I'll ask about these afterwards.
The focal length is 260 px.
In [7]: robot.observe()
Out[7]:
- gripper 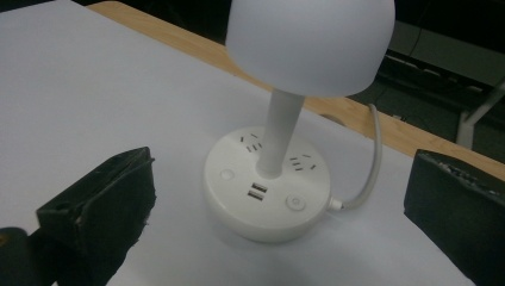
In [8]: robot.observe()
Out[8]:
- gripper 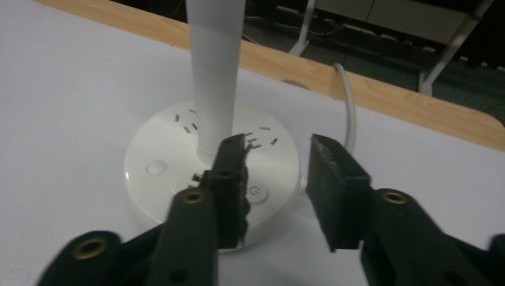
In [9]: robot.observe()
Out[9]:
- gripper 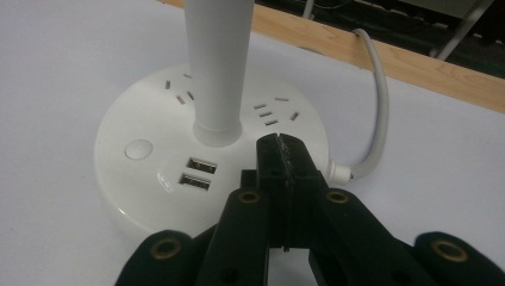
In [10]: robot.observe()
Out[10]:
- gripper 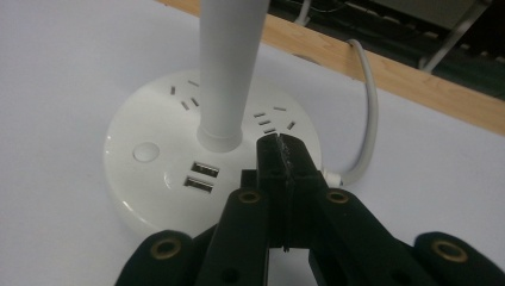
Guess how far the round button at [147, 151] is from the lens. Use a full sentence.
The depth of the round button at [147, 151] is 5.0 in.
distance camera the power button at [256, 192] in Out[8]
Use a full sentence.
From where the picture was taken, the power button at [256, 192] in Out[8] is about 6.1 in away.
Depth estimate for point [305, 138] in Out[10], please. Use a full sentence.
The distance from the camera to point [305, 138] in Out[10] is 5.9 in.
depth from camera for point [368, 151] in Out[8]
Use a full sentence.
The distance from the camera to point [368, 151] in Out[8] is 9.1 in.
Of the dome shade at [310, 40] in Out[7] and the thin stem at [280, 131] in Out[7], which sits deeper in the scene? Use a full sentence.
Measured from the camera, the farther of the dome shade at [310, 40] in Out[7] and the thin stem at [280, 131] in Out[7] is the thin stem.
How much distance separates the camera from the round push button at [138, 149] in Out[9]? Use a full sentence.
The round push button at [138, 149] in Out[9] sits 4.7 in from the camera.
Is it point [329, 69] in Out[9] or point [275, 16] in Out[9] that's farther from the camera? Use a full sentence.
As for point [329, 69] in Out[9] and point [275, 16] in Out[9], the farther away is point [275, 16] in Out[9].
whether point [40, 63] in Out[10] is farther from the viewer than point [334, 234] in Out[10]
Yes.
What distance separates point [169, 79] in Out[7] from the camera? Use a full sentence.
From the lens, point [169, 79] in Out[7] is about 14.2 in away.
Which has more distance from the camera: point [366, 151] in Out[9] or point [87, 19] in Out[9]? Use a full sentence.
Between point [87, 19] in Out[9] and point [366, 151] in Out[9], the object deeper in the scene is point [87, 19] in Out[9].
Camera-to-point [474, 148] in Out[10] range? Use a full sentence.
The estimated depth of point [474, 148] in Out[10] from the camera is 8.4 in.
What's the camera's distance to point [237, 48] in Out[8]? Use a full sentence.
The estimated depth of point [237, 48] in Out[8] from the camera is 4.5 in.
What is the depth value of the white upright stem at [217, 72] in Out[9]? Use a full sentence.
The scene depth at the white upright stem at [217, 72] in Out[9] is 3.7 in.
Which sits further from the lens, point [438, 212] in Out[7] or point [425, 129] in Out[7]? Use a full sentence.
Out of point [425, 129] in Out[7] and point [438, 212] in Out[7], the one further from the camera is point [425, 129] in Out[7].
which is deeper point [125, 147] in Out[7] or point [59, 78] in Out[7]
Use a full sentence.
When point [125, 147] in Out[7] and point [59, 78] in Out[7] are compared by camera distance, the farther is point [59, 78] in Out[7].
